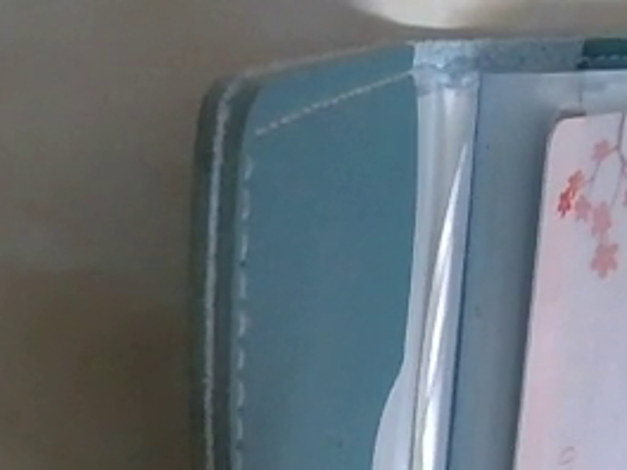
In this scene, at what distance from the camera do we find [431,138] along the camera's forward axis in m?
0.123

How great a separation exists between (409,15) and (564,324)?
0.047 m

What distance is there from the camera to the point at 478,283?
0.131 m

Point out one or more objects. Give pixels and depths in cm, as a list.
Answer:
- pale pink credit card (623,376): 14.8 cm

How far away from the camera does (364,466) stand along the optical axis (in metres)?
0.124

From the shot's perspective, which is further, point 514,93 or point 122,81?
point 514,93

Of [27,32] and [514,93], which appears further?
[514,93]

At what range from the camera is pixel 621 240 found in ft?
0.459

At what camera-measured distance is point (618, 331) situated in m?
0.144

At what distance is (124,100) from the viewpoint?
10.1 centimetres

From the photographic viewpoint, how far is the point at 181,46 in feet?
0.344

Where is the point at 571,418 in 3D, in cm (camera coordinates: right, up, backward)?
(3.8, -2.8, -14.1)

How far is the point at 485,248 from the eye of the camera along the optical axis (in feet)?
0.425

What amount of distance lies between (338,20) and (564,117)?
0.032 meters

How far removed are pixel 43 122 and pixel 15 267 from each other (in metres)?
0.015

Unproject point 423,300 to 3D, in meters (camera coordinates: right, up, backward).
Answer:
(0.015, -0.009, -0.127)
